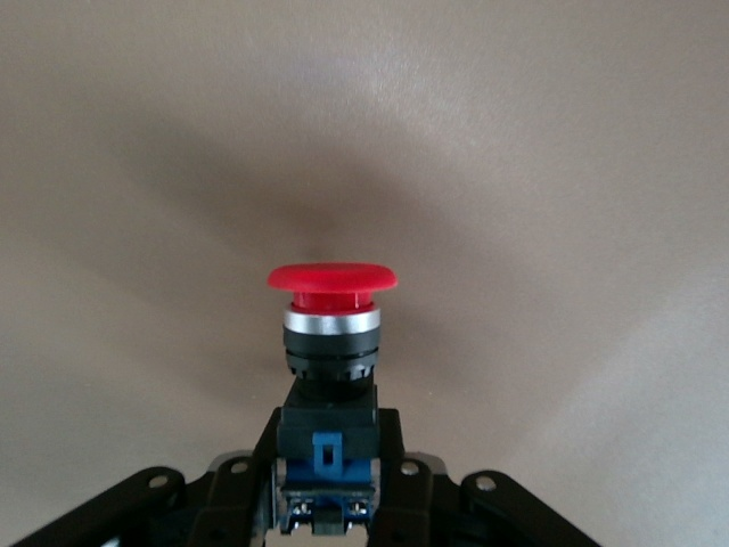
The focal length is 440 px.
Estimate the distance between the camera and the point at x=669, y=490. Give it in cm. No need to be exact.
approx. 25 cm
What's the depth of the point at x=492, y=73 in this frame? Give it in cm. No need to be exact.
approx. 18 cm
How far into the scene is the point at x=539, y=234, counting from the camera? Give it in cm. No need to be exact.
approx. 20 cm
Which has more distance from the camera: the point at x=170, y=186 or the point at x=414, y=446?
the point at x=414, y=446
How far away from the viewer does the point at x=657, y=238 sit? Give it in cm. No need to be exact.
approx. 20 cm
how far is it the point at x=539, y=234 to the point at x=117, y=384
Give it in cm. No need to be exact.
approx. 22 cm
What depth would a depth sensor at the camera report for the point at x=117, y=384? Give it in cm. No need to be exact.
approx. 22 cm
how far the point at x=414, y=446 from the point at x=669, y=490
Give it in cm. No need to be exact.
approx. 15 cm
